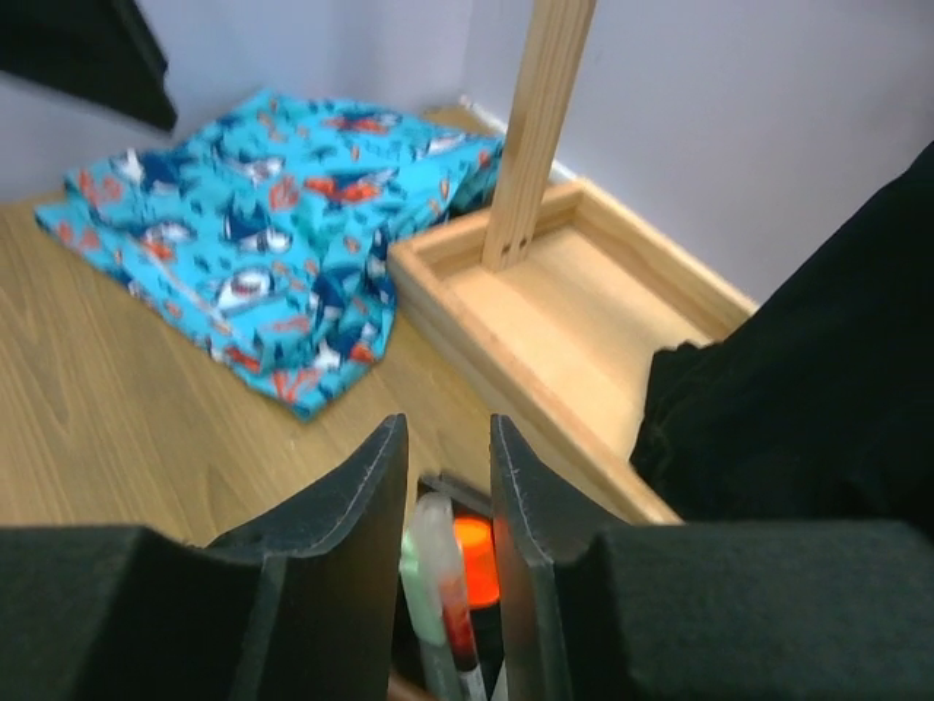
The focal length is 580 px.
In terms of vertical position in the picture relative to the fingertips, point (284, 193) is further up.
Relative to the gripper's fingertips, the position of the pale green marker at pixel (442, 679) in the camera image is lower.
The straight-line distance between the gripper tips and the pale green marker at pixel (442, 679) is 0.130 meters.
